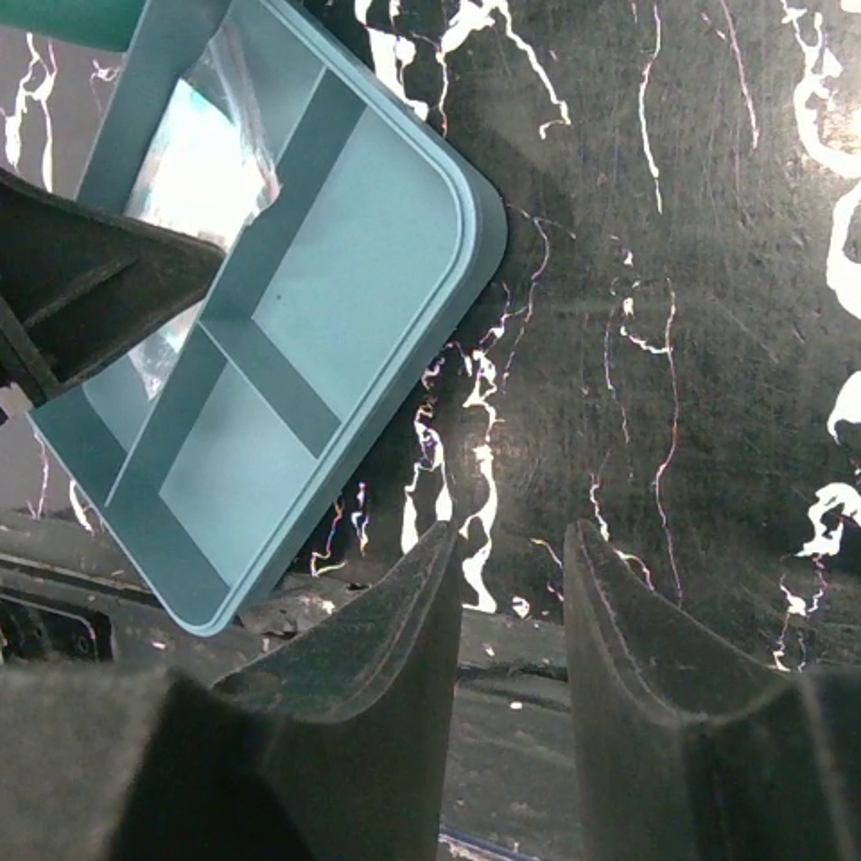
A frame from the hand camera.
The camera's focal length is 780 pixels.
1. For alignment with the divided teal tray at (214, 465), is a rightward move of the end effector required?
No.
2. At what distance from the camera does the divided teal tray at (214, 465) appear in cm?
32.5
